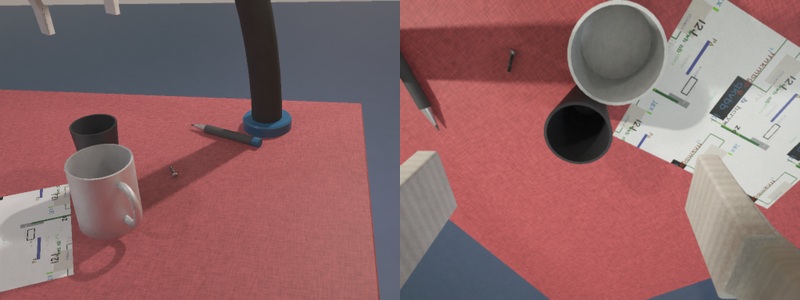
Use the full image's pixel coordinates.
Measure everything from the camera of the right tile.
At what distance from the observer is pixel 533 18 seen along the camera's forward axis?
309 mm

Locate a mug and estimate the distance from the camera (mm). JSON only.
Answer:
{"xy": [617, 53], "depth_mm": 321}

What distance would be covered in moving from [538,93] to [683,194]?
0.280 m

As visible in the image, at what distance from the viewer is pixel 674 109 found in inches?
14.10

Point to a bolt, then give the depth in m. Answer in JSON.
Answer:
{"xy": [511, 58], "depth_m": 0.327}

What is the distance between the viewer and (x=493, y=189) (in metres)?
0.441

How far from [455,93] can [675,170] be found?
13.40 inches

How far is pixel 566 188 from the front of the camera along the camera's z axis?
434mm

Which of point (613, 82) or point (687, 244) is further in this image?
point (687, 244)

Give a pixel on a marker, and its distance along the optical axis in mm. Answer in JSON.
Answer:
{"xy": [416, 91], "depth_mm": 344}

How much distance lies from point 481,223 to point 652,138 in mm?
351

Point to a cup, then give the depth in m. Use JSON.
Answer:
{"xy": [579, 129], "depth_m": 0.327}

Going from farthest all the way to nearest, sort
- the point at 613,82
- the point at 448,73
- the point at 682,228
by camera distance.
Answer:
the point at 682,228, the point at 448,73, the point at 613,82

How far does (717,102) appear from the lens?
1.150ft

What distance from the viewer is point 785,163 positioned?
15.50 inches

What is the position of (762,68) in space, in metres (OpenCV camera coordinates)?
(0.206, -0.102, 0.327)

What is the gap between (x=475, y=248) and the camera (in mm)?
1704

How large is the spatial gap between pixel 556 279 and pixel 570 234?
144mm

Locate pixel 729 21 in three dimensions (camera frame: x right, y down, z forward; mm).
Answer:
(152, -149, 303)

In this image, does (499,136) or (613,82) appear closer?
(613,82)

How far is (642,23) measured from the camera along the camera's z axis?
304 millimetres
